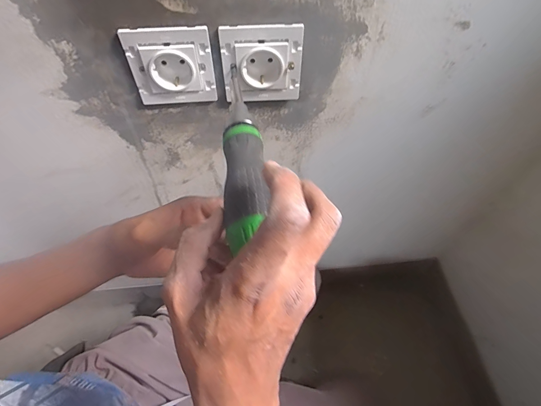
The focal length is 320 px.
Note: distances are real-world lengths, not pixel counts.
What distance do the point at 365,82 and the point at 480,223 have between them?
0.44m

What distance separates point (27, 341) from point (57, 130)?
0.63 m

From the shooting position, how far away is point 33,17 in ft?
0.94

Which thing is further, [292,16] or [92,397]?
[92,397]

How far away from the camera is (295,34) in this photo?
12.51 inches

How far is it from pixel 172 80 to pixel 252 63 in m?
0.09

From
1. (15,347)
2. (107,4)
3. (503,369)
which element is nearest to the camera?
(107,4)

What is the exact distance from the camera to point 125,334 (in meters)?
0.53

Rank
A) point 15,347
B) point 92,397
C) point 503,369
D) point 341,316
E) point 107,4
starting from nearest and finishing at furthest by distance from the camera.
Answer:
point 107,4 < point 92,397 < point 503,369 < point 15,347 < point 341,316

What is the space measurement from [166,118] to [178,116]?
0.047ft

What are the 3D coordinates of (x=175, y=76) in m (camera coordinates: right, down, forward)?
(-0.105, -0.141, 0.356)

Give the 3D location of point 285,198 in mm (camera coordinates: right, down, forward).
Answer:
(7, -2, 155)

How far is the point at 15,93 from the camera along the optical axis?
34.5 centimetres

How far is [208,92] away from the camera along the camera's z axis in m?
0.36

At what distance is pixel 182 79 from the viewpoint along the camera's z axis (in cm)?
35.9

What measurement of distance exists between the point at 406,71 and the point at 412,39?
1.50 inches

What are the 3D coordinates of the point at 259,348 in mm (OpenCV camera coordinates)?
(-6, 81, 180)

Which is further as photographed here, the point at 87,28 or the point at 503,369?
the point at 503,369

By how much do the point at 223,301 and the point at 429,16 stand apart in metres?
0.33

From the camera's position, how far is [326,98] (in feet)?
1.27

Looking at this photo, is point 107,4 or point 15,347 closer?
point 107,4

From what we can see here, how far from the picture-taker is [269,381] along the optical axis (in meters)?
0.20

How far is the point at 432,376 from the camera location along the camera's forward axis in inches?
28.05
